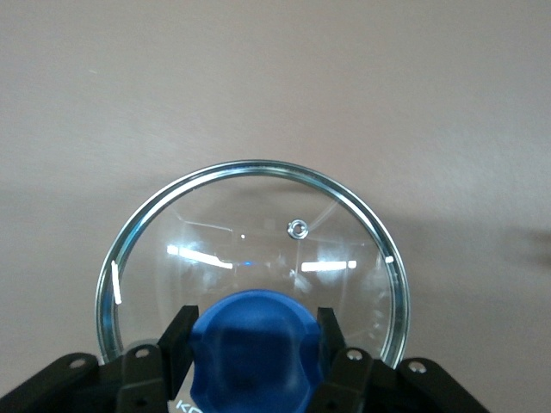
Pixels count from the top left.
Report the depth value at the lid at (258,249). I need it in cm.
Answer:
~25 cm
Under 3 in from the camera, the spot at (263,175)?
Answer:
no
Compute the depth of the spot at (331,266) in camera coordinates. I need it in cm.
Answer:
~24 cm
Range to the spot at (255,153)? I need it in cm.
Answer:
~26 cm
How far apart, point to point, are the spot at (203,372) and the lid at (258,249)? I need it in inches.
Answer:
~5 in
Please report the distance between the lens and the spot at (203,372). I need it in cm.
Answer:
~14 cm
